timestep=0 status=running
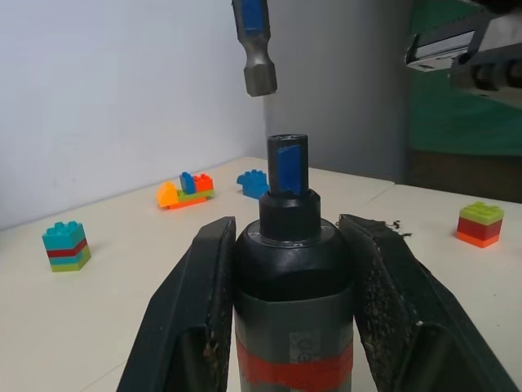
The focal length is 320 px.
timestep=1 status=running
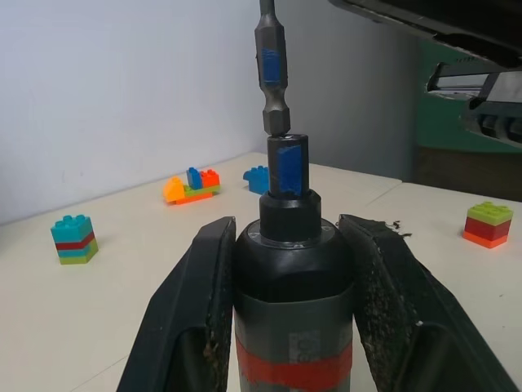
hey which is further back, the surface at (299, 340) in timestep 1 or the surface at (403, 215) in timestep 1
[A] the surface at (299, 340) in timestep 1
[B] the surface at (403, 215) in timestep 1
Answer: [B] the surface at (403, 215) in timestep 1
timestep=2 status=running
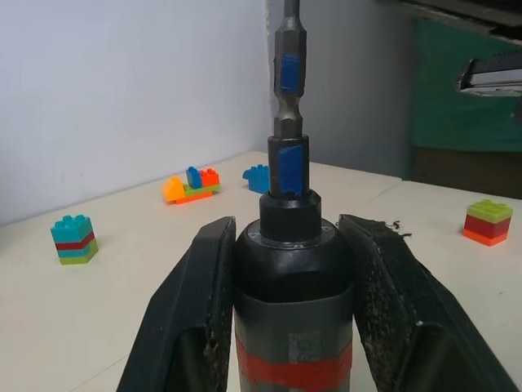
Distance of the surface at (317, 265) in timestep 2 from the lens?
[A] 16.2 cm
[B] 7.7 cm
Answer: [B] 7.7 cm
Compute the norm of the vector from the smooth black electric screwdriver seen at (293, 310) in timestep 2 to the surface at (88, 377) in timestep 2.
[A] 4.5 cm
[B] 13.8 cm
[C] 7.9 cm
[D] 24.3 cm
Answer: [D] 24.3 cm
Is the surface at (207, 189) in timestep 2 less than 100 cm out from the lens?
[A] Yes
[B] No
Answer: [A] Yes
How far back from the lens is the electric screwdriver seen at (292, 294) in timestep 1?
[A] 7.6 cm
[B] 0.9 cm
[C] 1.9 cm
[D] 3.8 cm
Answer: [A] 7.6 cm
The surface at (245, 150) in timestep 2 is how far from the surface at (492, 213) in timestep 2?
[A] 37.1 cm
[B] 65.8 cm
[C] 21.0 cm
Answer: [B] 65.8 cm
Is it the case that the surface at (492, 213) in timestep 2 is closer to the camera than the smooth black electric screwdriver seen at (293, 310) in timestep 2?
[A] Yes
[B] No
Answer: [B] No
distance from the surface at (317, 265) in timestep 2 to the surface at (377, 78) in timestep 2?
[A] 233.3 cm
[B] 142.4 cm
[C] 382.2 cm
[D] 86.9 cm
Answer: [D] 86.9 cm
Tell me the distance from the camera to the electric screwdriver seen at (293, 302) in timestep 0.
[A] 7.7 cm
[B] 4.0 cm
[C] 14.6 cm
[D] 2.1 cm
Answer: [A] 7.7 cm
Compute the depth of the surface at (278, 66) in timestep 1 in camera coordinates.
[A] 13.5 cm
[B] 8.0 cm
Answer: [B] 8.0 cm
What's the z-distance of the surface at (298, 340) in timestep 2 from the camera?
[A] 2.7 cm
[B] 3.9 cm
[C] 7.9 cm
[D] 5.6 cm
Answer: [C] 7.9 cm
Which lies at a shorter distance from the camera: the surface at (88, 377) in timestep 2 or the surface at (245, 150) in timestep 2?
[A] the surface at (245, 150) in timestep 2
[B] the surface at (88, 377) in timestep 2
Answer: [B] the surface at (88, 377) in timestep 2
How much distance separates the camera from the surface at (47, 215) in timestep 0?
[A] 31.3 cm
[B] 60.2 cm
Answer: [B] 60.2 cm
